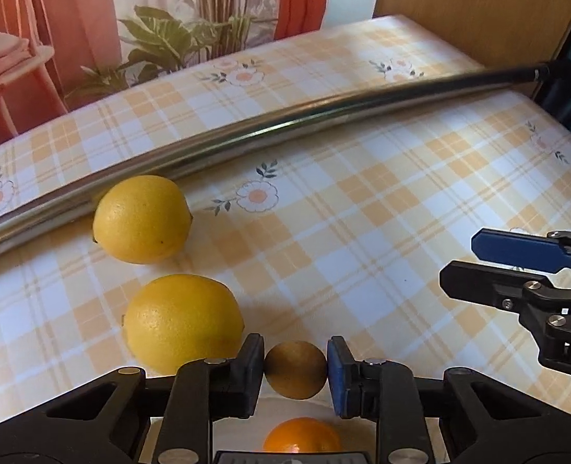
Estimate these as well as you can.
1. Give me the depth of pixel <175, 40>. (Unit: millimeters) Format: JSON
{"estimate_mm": 567}
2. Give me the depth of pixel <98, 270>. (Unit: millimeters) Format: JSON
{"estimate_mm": 227}
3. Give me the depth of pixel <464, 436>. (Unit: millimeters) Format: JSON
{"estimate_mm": 68}
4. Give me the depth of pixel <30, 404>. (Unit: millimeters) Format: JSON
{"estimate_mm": 173}
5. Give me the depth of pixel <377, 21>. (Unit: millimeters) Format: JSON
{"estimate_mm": 488}
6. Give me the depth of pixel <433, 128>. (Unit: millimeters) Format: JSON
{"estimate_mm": 337}
